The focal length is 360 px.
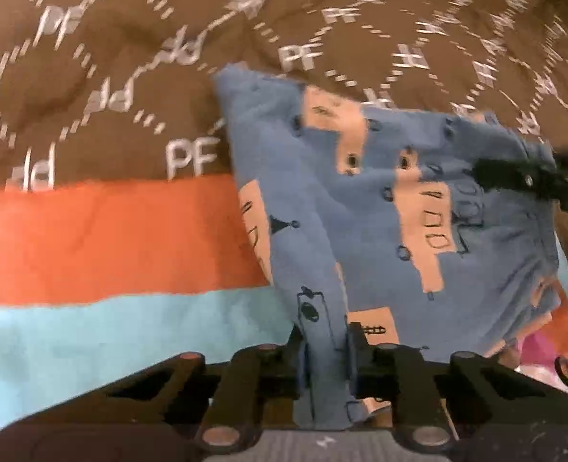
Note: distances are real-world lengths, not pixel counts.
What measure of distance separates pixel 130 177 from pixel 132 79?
7.7 centimetres

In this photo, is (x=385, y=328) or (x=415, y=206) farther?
(x=415, y=206)

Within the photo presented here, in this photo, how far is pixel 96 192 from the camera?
0.589ft

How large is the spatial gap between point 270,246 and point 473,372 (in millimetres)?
97

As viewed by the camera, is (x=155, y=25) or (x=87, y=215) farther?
(x=155, y=25)

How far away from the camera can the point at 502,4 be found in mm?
354

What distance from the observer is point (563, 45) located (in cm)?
32.2

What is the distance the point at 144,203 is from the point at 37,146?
0.080 metres

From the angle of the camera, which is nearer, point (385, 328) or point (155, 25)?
point (385, 328)

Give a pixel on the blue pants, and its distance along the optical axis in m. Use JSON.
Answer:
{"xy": [390, 205], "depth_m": 0.198}

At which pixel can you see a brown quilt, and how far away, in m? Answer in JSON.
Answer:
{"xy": [81, 55], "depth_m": 0.188}

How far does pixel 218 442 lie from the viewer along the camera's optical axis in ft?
0.185

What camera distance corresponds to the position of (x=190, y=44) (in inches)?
9.30

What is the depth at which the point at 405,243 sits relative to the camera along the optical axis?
0.624 ft

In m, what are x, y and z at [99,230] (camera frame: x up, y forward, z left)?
(0.001, 0.171, 0.098)

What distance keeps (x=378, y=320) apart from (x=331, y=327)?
0.045 meters

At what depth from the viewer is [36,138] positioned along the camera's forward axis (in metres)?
0.171

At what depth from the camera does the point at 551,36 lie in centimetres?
33.4

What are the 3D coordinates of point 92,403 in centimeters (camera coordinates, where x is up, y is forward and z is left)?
(-3.7, 6.4, 4.4)
